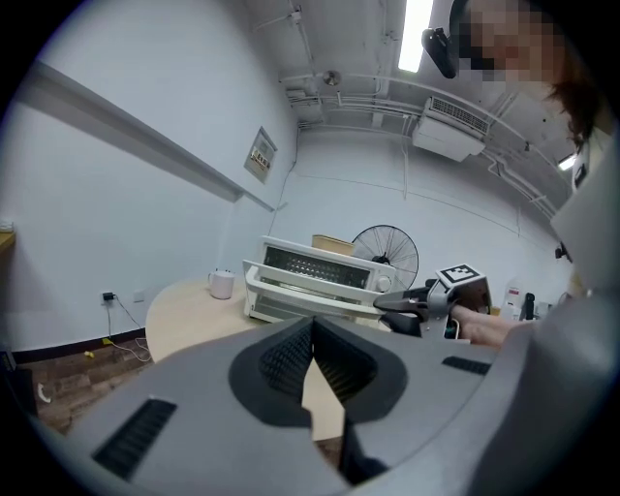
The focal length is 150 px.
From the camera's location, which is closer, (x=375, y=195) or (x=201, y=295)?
(x=201, y=295)

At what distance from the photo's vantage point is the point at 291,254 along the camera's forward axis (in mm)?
423

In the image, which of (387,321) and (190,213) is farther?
(190,213)

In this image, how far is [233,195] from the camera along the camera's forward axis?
1.40 metres

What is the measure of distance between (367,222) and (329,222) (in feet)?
1.68

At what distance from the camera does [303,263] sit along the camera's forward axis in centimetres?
42.2

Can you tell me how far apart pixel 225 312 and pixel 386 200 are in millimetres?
2144

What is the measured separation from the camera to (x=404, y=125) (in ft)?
5.27

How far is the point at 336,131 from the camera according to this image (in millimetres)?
2076

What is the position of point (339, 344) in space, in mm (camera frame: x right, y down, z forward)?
(18, 57, 76)

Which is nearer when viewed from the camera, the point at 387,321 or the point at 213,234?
the point at 387,321

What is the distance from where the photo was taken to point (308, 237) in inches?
79.35

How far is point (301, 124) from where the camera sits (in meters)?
2.07

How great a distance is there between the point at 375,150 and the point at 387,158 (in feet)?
0.76

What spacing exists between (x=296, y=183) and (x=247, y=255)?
129.2cm

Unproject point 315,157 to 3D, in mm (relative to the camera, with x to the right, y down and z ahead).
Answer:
(93, -1449, 2120)

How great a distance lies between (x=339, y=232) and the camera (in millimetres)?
1939

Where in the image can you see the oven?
[315, 276]
